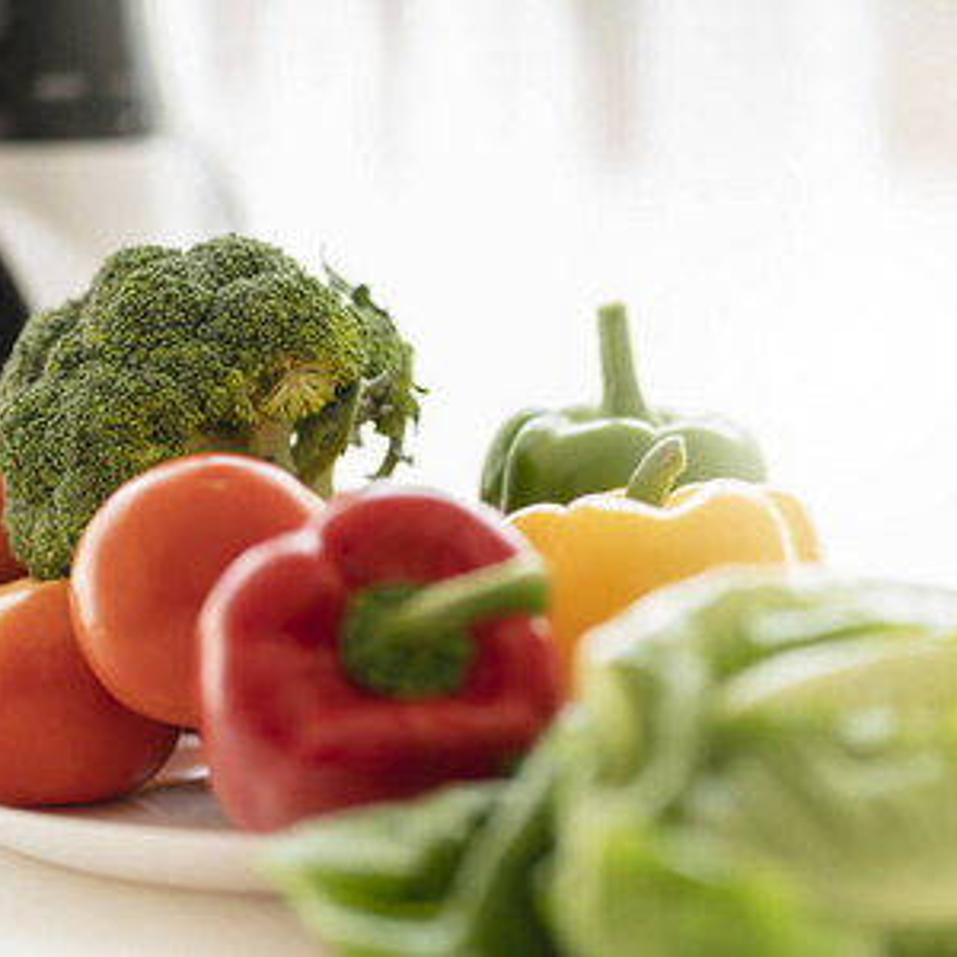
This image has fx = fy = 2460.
**Question:** What's farther from the viewpoint: the white plate at [68, 834] or the green bell pepper at [607, 438]? Reply in plain English.
**Answer:** It would be the green bell pepper.

**Question:** What's farther from the viewpoint: the red tomato at [170, 569] or the red bell pepper at [371, 658]? Reply in plain English.
**Answer:** It would be the red tomato.

**Question:** The green bell pepper at [607, 438] to the red bell pepper at [371, 658], how far? Measure in metres. Reply in plain English.
**Answer:** Approximately 0.330 metres.

**Question:** How broad is the red bell pepper at [371, 658]? Measure in metres. Reply in plain English.
**Answer:** That'd be about 0.091 metres.

**Question:** Work out how long the red tomato at [170, 569] is. Measure in metres. Reply in plain English.
**Answer:** That's around 0.073 metres.

